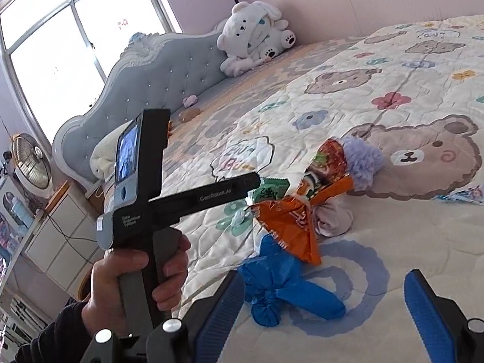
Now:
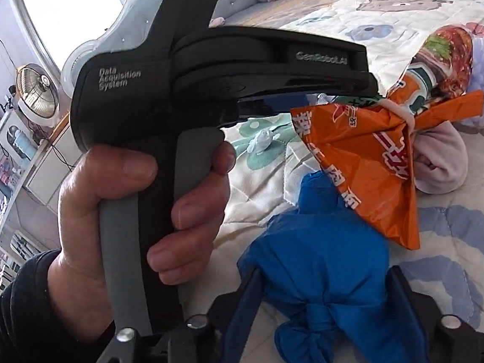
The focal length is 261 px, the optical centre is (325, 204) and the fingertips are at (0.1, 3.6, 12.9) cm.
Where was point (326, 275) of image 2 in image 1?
[272, 277]
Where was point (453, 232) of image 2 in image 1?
[339, 253]
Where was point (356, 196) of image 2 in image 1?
[285, 243]
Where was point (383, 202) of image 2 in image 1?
[299, 244]
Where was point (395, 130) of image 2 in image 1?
[299, 208]
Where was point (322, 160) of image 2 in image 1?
[266, 228]
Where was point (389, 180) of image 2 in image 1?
[301, 233]
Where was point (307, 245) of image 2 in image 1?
[264, 265]
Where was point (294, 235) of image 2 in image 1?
[258, 262]
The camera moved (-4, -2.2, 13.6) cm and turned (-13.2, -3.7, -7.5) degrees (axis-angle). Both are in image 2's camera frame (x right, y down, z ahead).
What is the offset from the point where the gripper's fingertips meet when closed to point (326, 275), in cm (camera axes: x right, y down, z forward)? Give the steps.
Match in image 1: (272, 277)
Lens distortion: small
Corrected for the turn = (272, 277) rotated by (13.2, 3.7, 7.5) degrees = (286, 209)
Parallax in y = 209 - 275 = -66 px
Pixels from centre = 209 - 204 = 5 px
Depth = (focal length × move down - pixels from centre × move ahead) / parallax = (261 × (-2.2) - 5 × 13.6) / (-66) = (-574.2 - 68) / (-66) = -642.2 / (-66) = 9.7 cm
Right of the camera = (x - centre x) × depth / focal length = (326 - 325) × 9.7 / 261 = 0.0 cm
Down from the camera = (y - centre y) × depth / focal length = (275 - 204) × 9.7 / 261 = 2.6 cm
From the fingertips = (right, down, depth) - fingertips = (0.0, 2.6, 9.7) - (0.1, 3.6, 12.9) = (-0.1, -1.0, -3.2) cm
Is that point where the fingertips would close? maybe
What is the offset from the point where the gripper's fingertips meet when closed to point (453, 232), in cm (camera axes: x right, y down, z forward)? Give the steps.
Match in image 1: (339, 253)
Lens distortion: too large to triangulate
Estimated depth ≈ 12.7 cm
Right of the camera ≈ 6.8 cm
Down from the camera ≈ 1.5 cm
From the fingertips = (right, down, depth) - fingertips = (6.8, 1.5, 12.7) - (0.1, 3.6, 12.9) = (6.7, -2.1, -0.2) cm
Is that point where the fingertips would close? no
